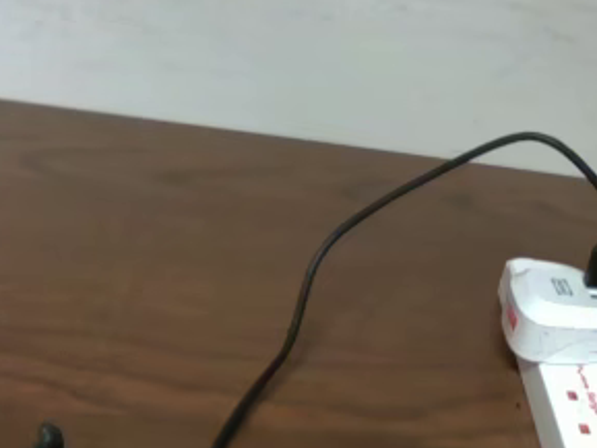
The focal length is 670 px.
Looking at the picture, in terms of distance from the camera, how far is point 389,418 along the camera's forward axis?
0.328 metres

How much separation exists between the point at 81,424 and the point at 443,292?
8.87 inches

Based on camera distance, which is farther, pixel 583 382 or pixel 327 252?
pixel 327 252

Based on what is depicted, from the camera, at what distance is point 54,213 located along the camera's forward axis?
488 mm

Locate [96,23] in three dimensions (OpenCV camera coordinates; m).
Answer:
(-0.164, -0.166, 0.596)

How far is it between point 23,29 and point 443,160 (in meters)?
0.374

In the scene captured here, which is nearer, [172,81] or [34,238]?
[34,238]

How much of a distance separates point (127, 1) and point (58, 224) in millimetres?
214

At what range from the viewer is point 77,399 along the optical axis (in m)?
0.334

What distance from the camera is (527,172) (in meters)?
0.607

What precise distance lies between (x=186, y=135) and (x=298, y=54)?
0.123 metres

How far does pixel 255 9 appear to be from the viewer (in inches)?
22.69

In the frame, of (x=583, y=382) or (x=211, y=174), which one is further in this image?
(x=211, y=174)

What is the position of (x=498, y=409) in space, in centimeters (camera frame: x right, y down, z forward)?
(10.5, 9.7, 33.5)

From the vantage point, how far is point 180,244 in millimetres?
462

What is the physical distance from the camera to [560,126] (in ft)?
1.938

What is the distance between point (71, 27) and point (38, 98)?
0.240ft

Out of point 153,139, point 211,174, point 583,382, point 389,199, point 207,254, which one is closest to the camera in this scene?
point 583,382

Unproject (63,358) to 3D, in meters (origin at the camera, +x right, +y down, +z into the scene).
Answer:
(-0.117, 0.069, 0.359)

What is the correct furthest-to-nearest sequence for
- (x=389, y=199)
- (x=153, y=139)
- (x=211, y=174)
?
(x=153, y=139), (x=211, y=174), (x=389, y=199)

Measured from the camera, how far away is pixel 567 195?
22.34 inches

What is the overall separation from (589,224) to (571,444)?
281mm

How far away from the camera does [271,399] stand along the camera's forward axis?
0.337 meters
